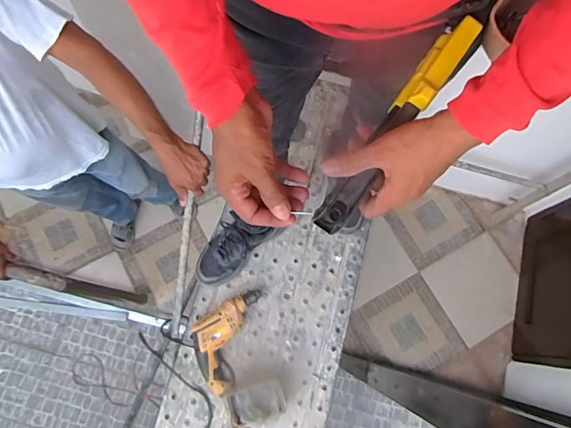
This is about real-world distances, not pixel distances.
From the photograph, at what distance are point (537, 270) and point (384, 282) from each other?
71.3 cm

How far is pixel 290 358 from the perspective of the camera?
1.148 meters

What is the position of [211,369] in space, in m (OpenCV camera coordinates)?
(-0.182, 0.382, 1.064)

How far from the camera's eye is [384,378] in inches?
45.23

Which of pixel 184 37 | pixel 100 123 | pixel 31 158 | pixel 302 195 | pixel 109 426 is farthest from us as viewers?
pixel 109 426

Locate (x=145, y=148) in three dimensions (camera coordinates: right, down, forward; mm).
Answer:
(-695, -327, 2153)

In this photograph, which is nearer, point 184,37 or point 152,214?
point 184,37

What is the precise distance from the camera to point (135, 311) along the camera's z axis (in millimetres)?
2018

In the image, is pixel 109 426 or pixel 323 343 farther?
pixel 109 426

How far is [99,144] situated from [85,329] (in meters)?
1.131

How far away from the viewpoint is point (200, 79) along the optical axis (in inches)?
14.08

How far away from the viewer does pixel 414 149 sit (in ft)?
1.256

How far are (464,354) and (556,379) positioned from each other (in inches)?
15.44

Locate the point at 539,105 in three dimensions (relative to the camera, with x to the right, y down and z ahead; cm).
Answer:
(19.3, -8.3, 32.6)

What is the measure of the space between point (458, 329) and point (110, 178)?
1659mm

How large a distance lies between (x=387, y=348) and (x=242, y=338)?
1.092 metres

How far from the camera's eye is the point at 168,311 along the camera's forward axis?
2012 millimetres

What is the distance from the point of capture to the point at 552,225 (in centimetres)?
205.0

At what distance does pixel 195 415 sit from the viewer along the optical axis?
1.104 metres

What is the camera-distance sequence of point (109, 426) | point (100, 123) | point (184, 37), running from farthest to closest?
1. point (109, 426)
2. point (100, 123)
3. point (184, 37)

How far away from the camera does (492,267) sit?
2107mm

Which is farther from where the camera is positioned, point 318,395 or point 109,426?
point 109,426

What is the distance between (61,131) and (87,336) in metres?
1.243
